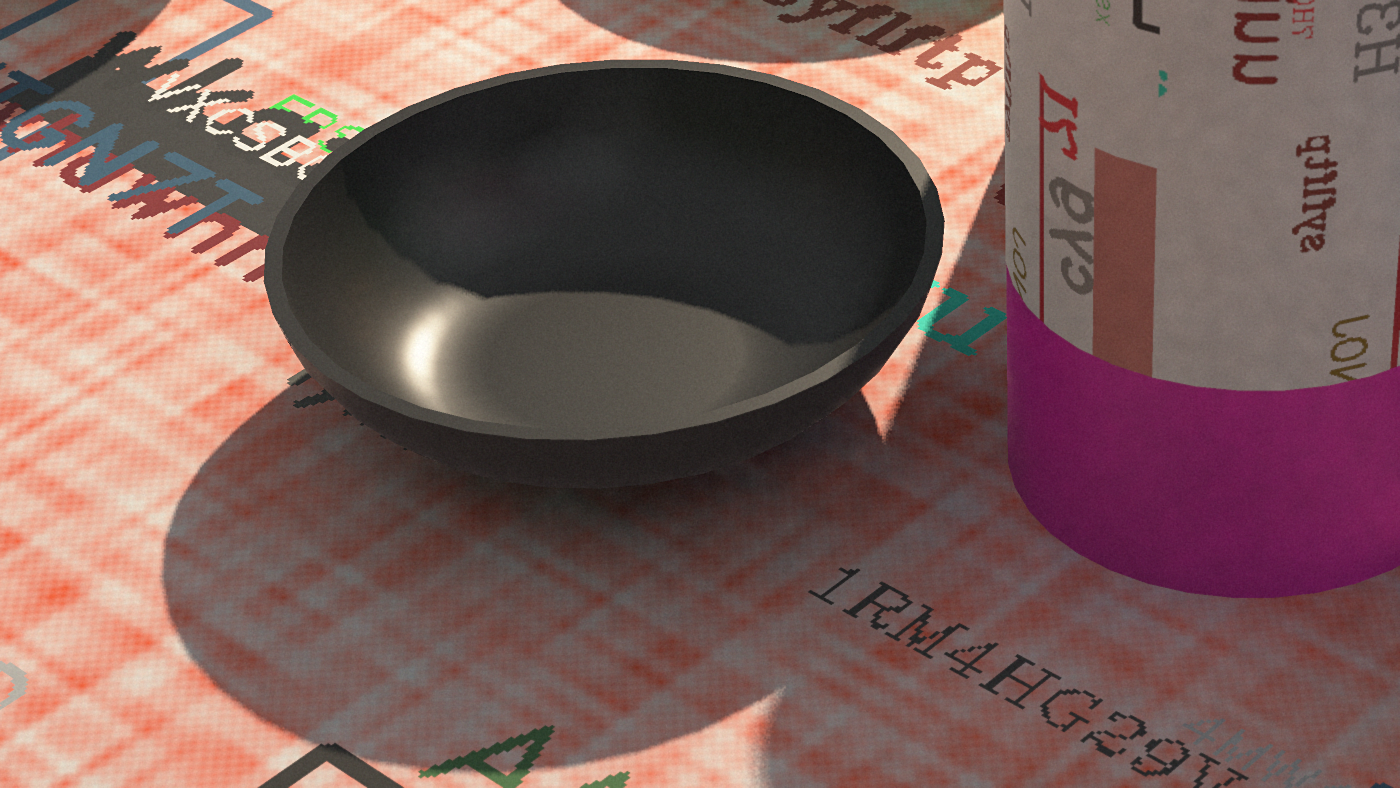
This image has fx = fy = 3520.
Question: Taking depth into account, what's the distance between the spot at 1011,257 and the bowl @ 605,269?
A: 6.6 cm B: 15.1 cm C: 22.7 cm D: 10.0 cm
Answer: D: 10.0 cm

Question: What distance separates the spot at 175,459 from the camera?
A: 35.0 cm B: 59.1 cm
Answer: B: 59.1 cm

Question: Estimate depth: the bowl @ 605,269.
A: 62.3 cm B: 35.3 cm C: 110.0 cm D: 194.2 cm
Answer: A: 62.3 cm

